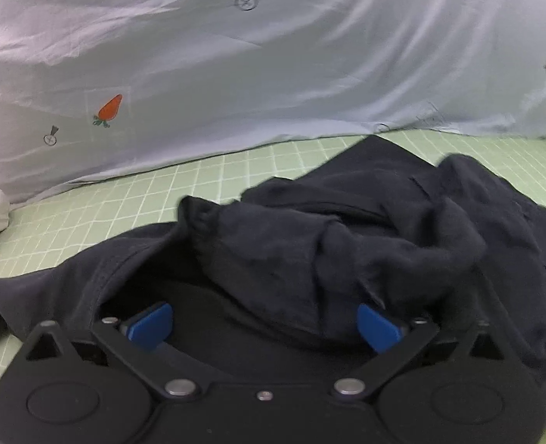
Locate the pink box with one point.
I don't see a pink box.
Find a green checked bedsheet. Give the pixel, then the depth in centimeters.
(x=68, y=215), 37 cm
